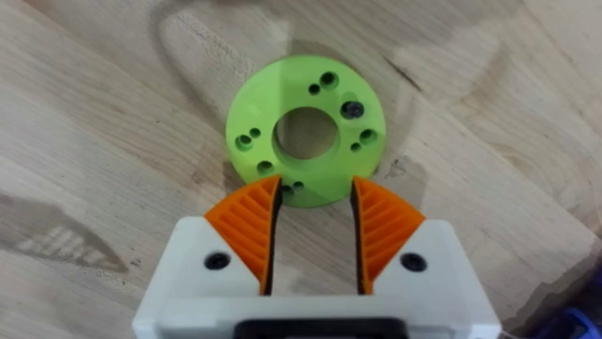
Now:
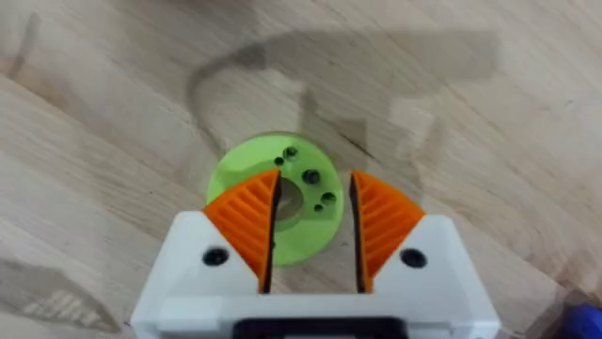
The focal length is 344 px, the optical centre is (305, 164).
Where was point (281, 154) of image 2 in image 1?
[317, 81]
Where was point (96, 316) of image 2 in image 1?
[100, 255]
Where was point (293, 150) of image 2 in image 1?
[332, 76]
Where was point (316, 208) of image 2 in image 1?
[353, 147]
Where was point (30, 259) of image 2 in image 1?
[21, 192]
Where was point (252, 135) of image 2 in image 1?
[280, 56]
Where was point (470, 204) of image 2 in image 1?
[522, 149]
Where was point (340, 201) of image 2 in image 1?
[380, 142]
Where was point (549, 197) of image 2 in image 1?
out of view
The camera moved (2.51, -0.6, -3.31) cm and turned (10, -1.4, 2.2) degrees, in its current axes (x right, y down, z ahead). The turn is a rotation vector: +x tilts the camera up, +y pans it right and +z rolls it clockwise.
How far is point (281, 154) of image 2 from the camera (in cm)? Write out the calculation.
In image 1: (317, 81)
Lens distortion: small
With the camera's turn undone = (317, 81) rotated by (-10, 1.4, -2.2) degrees = (323, 142)
Parallax in x = 323 − 281 = 42 px
Pixels from centre = 323 − 305 = 18 px
Depth = (focal length × move right − pixels from centre × move ahead) / parallax = (344 × 2.51 − 18 × (-3.31)) / 42 = (863.44 − (-59.58)) / 42 = 923.02 / 42 = 22.0 cm
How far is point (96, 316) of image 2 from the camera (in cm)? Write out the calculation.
In image 1: (100, 255)
Lens distortion: small
With the camera's turn undone = (100, 255) rotated by (-10, 1.4, -2.2) degrees = (103, 329)
Parallax in y = 329 − 316 = 13 px
Pixels from centre = 329 − 164 = 165 px
Depth = (focal length × move down − pixels from centre × move ahead) / parallax = (344 × (-0.6) − 165 × (-3.31)) / 13 = (-206.4 − (-546.15)) / 13 = 339.75 / 13 = 26.1 cm
